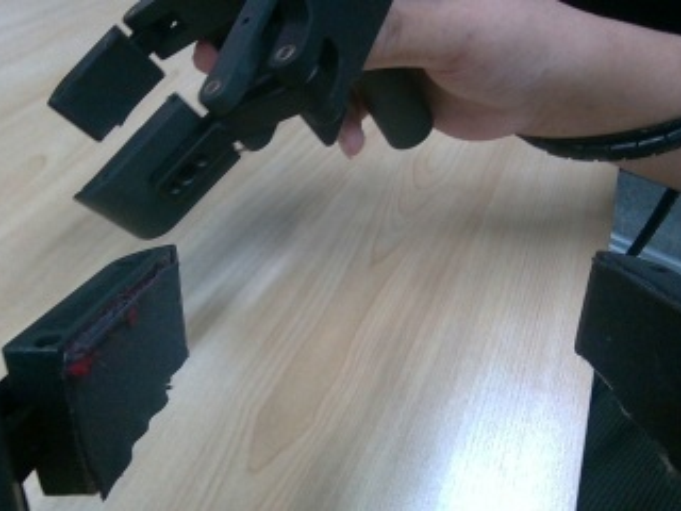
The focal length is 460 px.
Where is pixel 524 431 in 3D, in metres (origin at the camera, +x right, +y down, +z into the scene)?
(0.084, 0.081, 0.211)

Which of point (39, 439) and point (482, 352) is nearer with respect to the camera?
point (39, 439)

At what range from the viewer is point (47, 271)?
9.47 inches

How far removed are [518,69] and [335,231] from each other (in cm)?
13.8

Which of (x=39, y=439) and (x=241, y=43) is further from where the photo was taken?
(x=241, y=43)

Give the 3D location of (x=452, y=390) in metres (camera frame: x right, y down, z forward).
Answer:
(0.053, 0.065, 0.221)

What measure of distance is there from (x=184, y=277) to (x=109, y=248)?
4.8 cm

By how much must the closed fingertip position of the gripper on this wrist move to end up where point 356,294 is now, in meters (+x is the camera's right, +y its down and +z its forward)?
(-0.001, 0.014, 0.138)

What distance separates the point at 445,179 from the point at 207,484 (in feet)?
0.774

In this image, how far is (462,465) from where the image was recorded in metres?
0.199

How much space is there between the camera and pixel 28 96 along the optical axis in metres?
0.337

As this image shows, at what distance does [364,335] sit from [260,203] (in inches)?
4.34

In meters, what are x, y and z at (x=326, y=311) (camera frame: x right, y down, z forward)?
(-0.007, 0.030, 0.242)

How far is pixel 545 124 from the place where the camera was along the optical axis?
0.206 meters

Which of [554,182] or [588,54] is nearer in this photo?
[588,54]

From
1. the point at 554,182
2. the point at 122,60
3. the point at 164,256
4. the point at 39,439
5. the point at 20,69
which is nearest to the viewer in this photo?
the point at 39,439

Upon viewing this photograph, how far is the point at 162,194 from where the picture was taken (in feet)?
0.407

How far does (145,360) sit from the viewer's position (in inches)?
3.07

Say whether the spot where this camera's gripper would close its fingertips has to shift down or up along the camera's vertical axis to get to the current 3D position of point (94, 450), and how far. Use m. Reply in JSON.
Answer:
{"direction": "down", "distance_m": 0.020}

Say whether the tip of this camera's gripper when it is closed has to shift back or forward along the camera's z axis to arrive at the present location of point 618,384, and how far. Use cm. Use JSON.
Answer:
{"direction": "back", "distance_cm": 2.9}

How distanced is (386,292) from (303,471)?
0.336ft

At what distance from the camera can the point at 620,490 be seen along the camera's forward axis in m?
0.240

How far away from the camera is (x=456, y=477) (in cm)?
19.5

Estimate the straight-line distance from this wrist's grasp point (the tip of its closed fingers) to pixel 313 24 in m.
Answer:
0.066

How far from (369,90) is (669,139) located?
0.449ft

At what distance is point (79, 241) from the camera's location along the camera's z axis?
255 millimetres

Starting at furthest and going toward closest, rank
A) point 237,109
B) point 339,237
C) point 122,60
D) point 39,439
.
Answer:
point 339,237 > point 122,60 > point 237,109 > point 39,439
